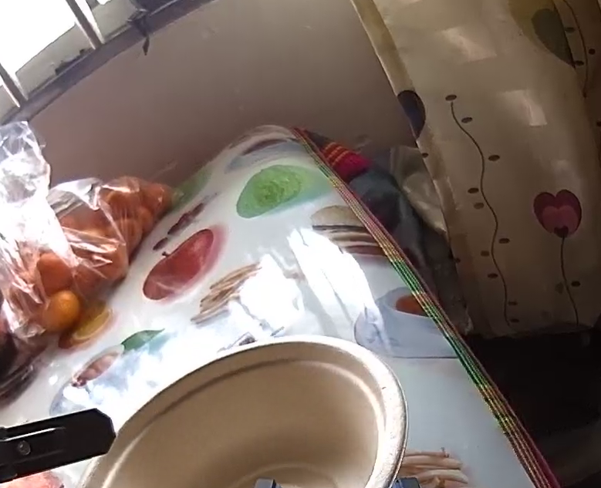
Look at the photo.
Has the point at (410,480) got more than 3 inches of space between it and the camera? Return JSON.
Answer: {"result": true}
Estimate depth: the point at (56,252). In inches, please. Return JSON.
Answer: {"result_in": 17.2}
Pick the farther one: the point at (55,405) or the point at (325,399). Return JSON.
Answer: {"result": "point at (55,405)"}
